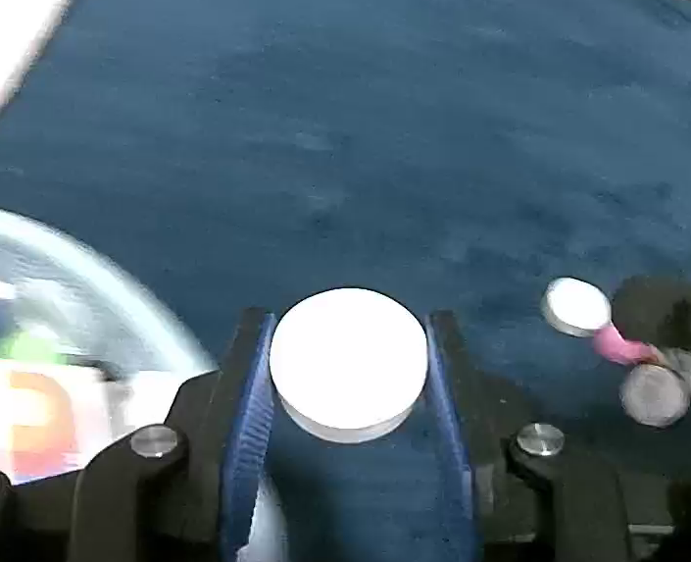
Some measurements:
is the spot at pixel (441, 24) nearer to camera compared to the spot at pixel (127, 456)
Format: JSON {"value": false}
Estimate how far the spot at pixel (97, 230) lies from the spot at pixel (127, 456) in the physical scene. In inches, please. Roughly is fine. Format: JSON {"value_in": 10}
Distance of the spot at pixel (227, 51) from camera < 20in? Format: JSON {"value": true}
Guess how far the spot at pixel (485, 426) is from the lens. In inches, please. Roughly is fine. Format: JSON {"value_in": 4}
is the spot at pixel (139, 477) nearer to camera compared to the spot at pixel (159, 156)
Format: JSON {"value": true}
Does the spot at pixel (97, 230) sit beyond the 17in mark from the camera? Format: JSON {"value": false}
What's the straight distance from the spot at pixel (227, 51) over to the spot at pixel (139, 477)? In inches, please. Roughly is fine. Format: JSON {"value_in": 15}
